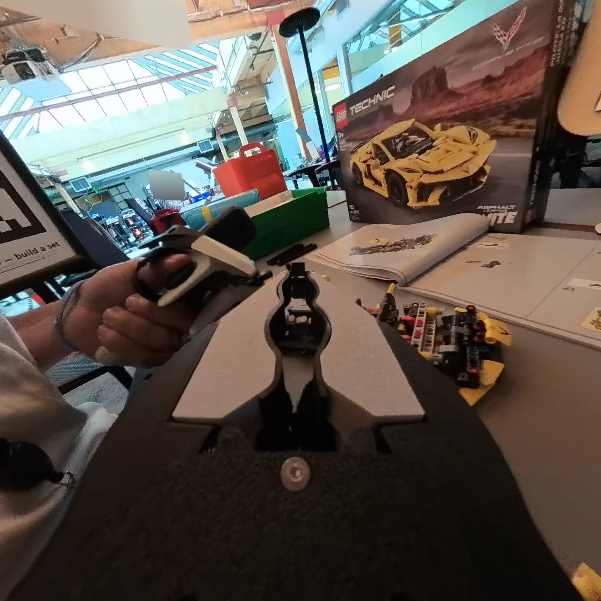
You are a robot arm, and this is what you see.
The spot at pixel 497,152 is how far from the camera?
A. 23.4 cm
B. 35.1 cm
B
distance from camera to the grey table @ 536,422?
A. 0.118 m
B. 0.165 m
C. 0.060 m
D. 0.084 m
B
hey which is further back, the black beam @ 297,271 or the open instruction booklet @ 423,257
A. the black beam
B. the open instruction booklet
B
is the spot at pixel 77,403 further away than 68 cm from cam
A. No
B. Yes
B
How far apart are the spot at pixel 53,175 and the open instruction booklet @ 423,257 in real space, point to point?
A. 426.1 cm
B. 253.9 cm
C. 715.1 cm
C
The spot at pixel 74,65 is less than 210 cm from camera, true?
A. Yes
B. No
B
